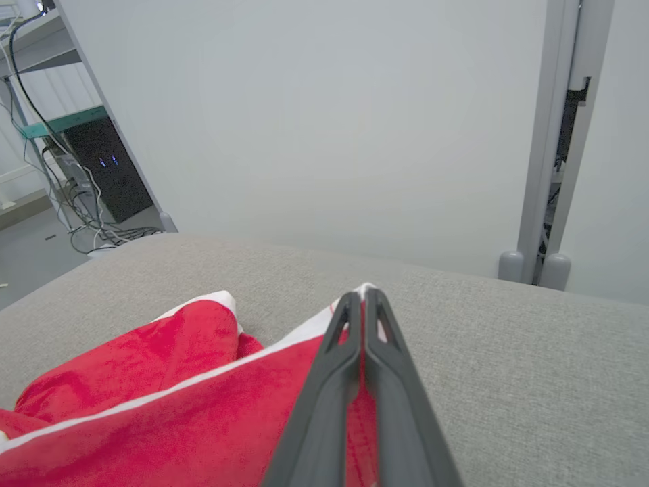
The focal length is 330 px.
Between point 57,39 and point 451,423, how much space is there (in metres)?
1.17

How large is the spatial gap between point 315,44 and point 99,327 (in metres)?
0.47

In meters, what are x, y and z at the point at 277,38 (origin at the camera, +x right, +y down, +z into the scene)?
(-0.075, -0.329, 0.542)

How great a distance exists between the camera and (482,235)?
537 mm

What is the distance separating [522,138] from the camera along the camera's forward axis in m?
0.43

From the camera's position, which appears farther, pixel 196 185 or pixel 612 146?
pixel 196 185

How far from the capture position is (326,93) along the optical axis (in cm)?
55.0

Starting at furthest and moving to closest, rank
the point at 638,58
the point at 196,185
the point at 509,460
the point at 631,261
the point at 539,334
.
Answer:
the point at 196,185, the point at 631,261, the point at 638,58, the point at 539,334, the point at 509,460

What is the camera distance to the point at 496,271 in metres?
0.56

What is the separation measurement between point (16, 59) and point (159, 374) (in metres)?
1.21

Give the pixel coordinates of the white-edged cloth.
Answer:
(196,412)

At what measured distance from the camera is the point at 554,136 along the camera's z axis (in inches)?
16.42

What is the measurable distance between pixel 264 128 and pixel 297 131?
7.7 cm

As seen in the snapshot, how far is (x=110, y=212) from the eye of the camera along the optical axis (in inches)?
56.19

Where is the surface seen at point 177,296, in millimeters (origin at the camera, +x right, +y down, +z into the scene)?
(-163, 59, 389)

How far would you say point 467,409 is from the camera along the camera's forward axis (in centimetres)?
20.2

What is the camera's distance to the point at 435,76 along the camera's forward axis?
0.45 m

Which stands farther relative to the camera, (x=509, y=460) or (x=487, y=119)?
(x=487, y=119)
